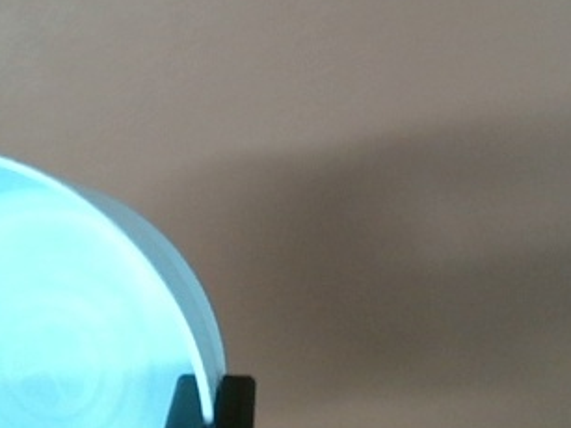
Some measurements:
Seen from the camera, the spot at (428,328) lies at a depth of 13.8 inches.
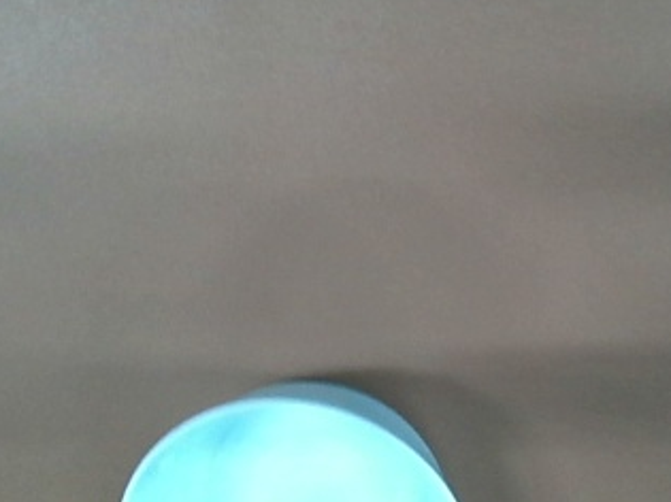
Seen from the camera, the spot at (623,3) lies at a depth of 10.0 inches.
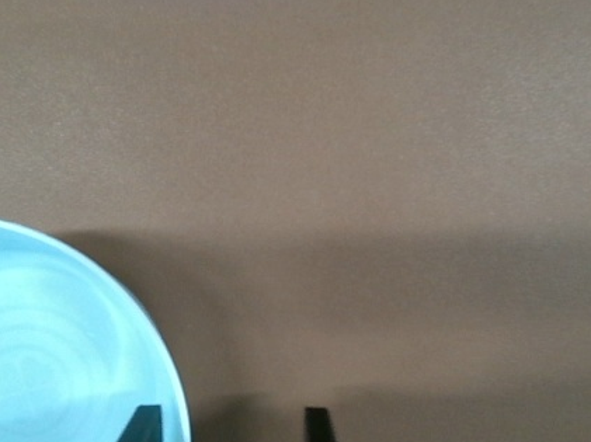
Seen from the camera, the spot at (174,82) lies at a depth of 7.1 inches.
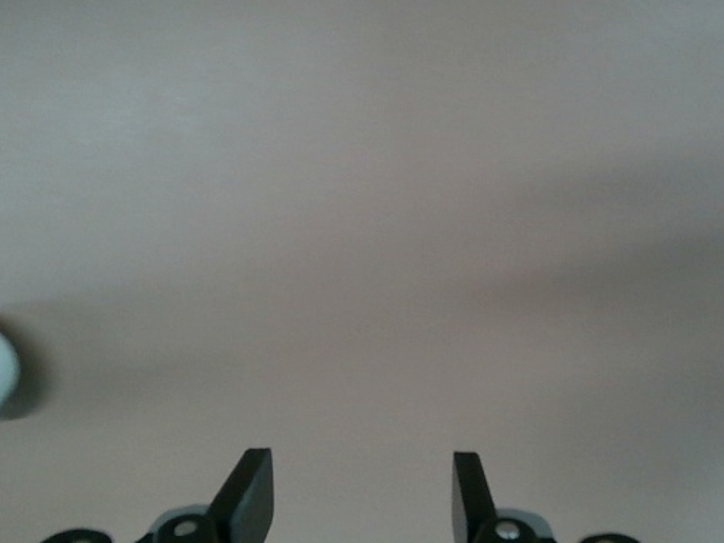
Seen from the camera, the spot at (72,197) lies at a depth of 21.5 inches.
